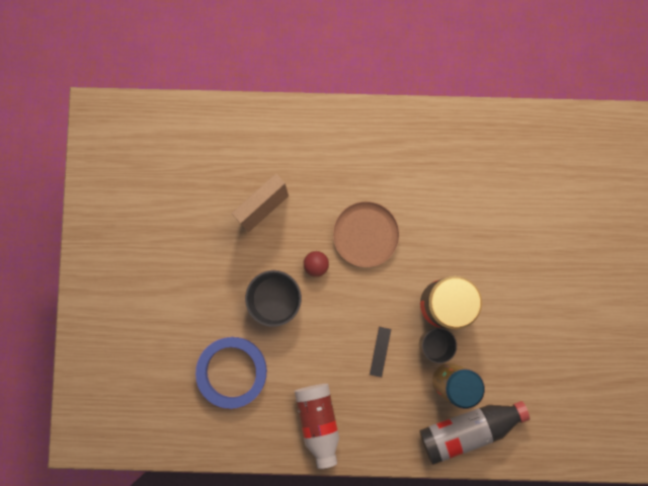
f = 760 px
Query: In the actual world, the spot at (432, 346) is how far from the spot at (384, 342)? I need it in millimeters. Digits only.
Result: 73
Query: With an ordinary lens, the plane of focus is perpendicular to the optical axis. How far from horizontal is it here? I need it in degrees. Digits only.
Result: 5
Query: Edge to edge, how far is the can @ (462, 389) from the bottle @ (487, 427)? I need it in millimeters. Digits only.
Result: 22
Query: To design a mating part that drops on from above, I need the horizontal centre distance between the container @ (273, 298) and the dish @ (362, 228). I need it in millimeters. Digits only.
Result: 170
